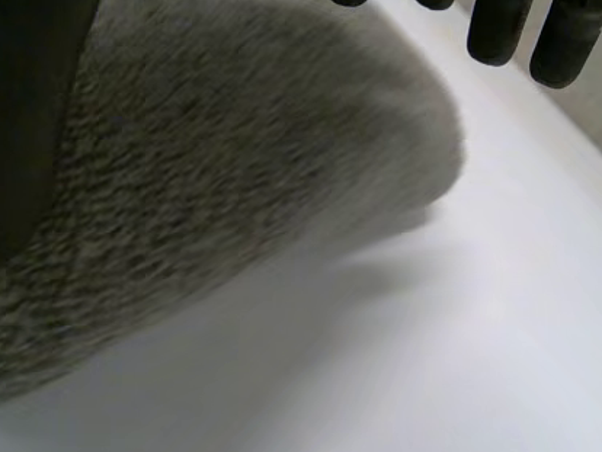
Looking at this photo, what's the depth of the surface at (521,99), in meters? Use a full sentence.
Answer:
Measured from the camera, the surface at (521,99) is 0.57 m away.
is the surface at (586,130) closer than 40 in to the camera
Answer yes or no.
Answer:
Yes.
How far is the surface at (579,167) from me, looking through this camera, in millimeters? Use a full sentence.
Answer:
The estimated depth of the surface at (579,167) from the camera is 529 mm.
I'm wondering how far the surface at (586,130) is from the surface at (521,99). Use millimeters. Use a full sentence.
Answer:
The surface at (521,99) and the surface at (586,130) are 97 mm apart.
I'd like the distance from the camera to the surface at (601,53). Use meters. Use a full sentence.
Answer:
Measured from the camera, the surface at (601,53) is 0.59 m away.
